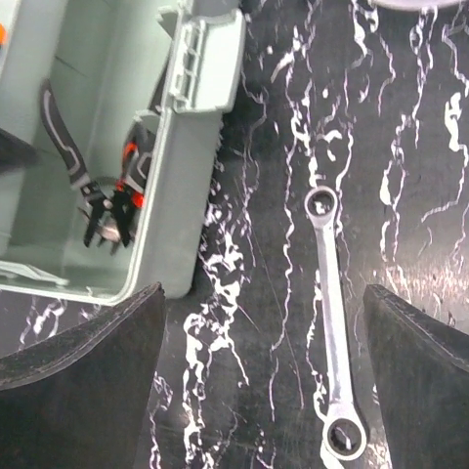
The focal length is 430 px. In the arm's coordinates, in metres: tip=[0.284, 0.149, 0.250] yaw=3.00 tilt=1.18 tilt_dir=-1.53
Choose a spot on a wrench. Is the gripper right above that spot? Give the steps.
Wrench: pixel (332, 322)
Going straight down, the gripper lands at: (369, 326)
Gap right in the image: about -0.031 m
Gap up in the image: about 0.004 m
Image right, in the arm's axes = (cos(yaw), sin(yaw)) = (cos(3.00), sin(3.00)) = (-0.990, 0.141)
Image up, in the arm's axes = (-sin(yaw), cos(yaw)) = (-0.141, -0.990)
Move = gap right * image right + gap up * image up = -0.031 * (-0.990, 0.141) + 0.004 * (-0.141, -0.990) = (0.030, -0.008) m
New position = tip + move = (0.284, 0.149) + (0.030, -0.008) = (0.314, 0.141) m
Distance to move = sqrt(0.030^2 + (-0.008)^2) = 0.031 m
Lined up (within 0.02 m)? 0.031 >= 0.02, so no
